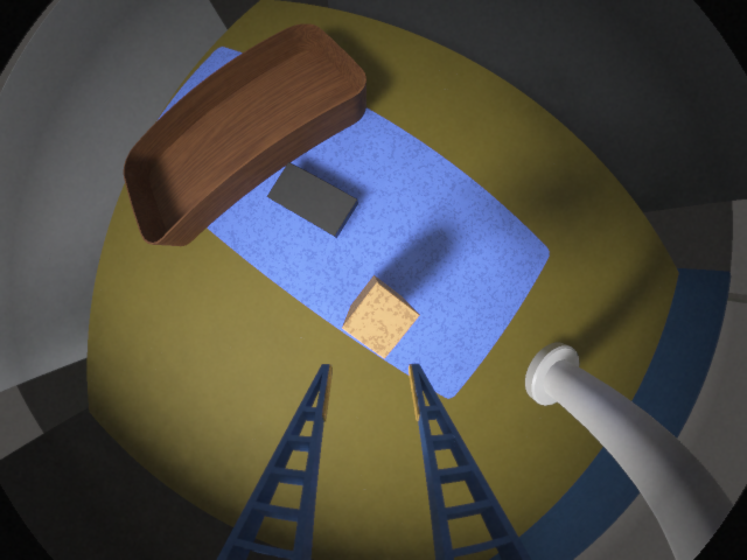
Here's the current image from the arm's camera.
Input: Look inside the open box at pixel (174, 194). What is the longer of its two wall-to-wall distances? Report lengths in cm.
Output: 30.7 cm
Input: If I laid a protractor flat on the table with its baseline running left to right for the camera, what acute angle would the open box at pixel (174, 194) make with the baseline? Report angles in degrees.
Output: 33°
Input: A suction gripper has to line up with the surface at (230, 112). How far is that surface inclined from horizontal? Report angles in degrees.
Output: 0°
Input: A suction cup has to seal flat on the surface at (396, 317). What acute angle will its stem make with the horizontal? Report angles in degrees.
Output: 90°
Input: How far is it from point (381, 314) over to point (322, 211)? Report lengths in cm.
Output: 13.2 cm
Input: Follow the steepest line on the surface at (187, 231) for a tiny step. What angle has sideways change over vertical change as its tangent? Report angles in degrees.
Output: 0°
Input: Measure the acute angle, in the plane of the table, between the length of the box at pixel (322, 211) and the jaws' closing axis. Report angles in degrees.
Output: 31°
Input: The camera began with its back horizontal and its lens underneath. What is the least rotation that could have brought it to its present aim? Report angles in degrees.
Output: 4°
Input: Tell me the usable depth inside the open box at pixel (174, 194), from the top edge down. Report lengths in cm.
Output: 5.4 cm
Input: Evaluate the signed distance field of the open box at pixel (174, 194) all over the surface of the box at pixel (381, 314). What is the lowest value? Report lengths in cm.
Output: 16.3 cm
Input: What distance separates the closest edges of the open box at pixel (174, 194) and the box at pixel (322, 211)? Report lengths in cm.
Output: 0.9 cm
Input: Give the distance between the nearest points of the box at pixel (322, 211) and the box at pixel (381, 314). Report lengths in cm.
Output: 5.7 cm
